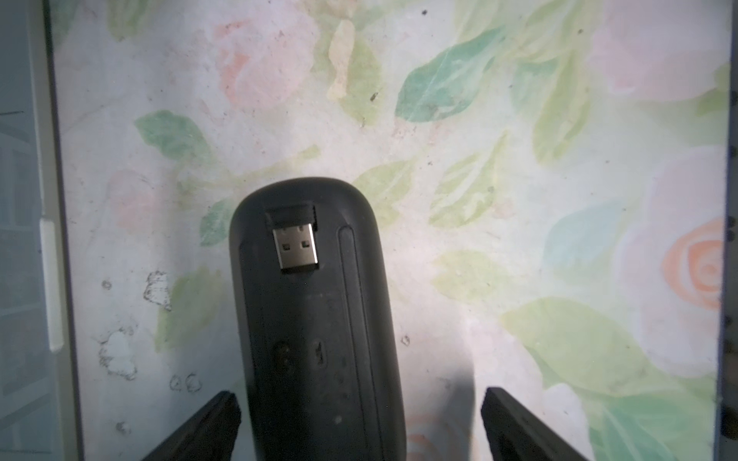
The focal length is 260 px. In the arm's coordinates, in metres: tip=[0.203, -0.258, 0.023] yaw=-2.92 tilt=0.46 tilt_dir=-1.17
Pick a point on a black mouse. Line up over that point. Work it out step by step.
Black mouse: pixel (320, 339)
Spot straight below the gripper: (361, 392)
Error right in the image ≈ -0.011 m
Error up in the image ≈ 0.023 m
Image right, in the arm's axes = (cos(yaw), sin(yaw)) = (cos(-2.92), sin(-2.92)) = (-0.976, -0.220)
Image up, in the arm's axes = (-sin(yaw), cos(yaw)) = (0.220, -0.976)
Move = error right * image right + error up * image up = -0.011 * (-0.976, -0.220) + 0.023 * (0.220, -0.976) = (0.016, -0.020) m
Target = tip + move = (0.203, -0.258) + (0.016, -0.020) = (0.219, -0.278) m
Distance to move = sqrt(0.016^2 + (-0.020)^2) = 0.026 m
Lined up to begin with (within 0.02 m)? 0.026 >= 0.02, so no
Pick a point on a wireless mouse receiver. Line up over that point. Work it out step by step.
Wireless mouse receiver: pixel (296, 247)
Spot straight below the gripper: (361, 392)
Error right in the image ≈ -0.018 m
Error up in the image ≈ 0.050 m
Image right, in the arm's axes = (cos(yaw), sin(yaw)) = (cos(-2.92), sin(-2.92)) = (-0.976, -0.220)
Image up, in the arm's axes = (-sin(yaw), cos(yaw)) = (0.220, -0.976)
Move = error right * image right + error up * image up = -0.018 * (-0.976, -0.220) + 0.050 * (0.220, -0.976) = (0.029, -0.045) m
Target = tip + move = (0.203, -0.258) + (0.029, -0.045) = (0.232, -0.303) m
Distance to move = sqrt(0.029^2 + (-0.045)^2) = 0.054 m
Lined up to begin with (within 0.02 m)? 0.054 >= 0.02, so no
